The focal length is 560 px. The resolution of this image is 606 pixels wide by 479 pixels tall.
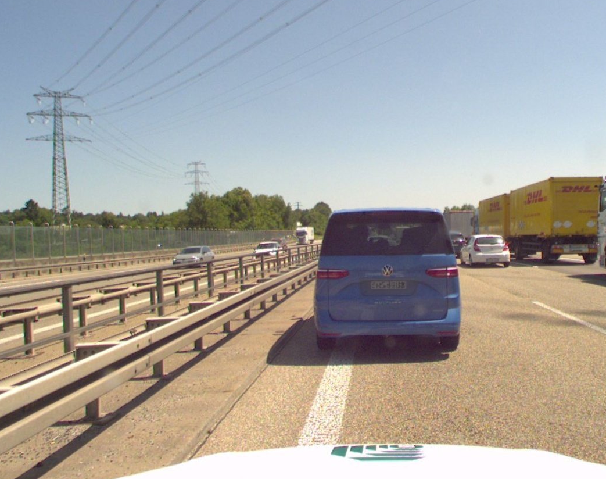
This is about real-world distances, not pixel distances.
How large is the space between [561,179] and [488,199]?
42.4 feet

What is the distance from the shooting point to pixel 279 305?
39.0ft

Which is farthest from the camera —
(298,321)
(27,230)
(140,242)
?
(140,242)

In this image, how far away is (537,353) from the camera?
6.68 m

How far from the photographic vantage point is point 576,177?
24714 mm

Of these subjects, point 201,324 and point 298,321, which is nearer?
point 201,324

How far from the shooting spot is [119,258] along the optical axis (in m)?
54.2

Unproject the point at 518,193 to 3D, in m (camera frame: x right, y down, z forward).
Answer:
(12.14, -2.51, 30.18)

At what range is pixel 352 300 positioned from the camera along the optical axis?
22.4ft

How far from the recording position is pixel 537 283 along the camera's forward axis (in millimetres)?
15782

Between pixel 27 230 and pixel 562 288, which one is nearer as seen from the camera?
pixel 562 288

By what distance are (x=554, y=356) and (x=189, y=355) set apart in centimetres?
441

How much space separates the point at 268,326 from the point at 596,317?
567 centimetres

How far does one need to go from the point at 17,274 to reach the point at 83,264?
6422mm

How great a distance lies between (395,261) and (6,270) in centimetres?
3519

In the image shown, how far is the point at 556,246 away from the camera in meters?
24.9

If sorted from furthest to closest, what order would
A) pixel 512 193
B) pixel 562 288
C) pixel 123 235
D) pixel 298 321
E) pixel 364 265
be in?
pixel 123 235
pixel 512 193
pixel 562 288
pixel 298 321
pixel 364 265

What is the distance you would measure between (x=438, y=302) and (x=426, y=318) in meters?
0.24

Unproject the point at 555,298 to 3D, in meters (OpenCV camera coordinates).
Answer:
(5.80, 1.33, 12.28)

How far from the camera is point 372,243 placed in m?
7.18

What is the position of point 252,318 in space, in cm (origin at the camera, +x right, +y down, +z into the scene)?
(-81, 136, 998)

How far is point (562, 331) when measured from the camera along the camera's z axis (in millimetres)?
8079

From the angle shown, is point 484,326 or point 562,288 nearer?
point 484,326
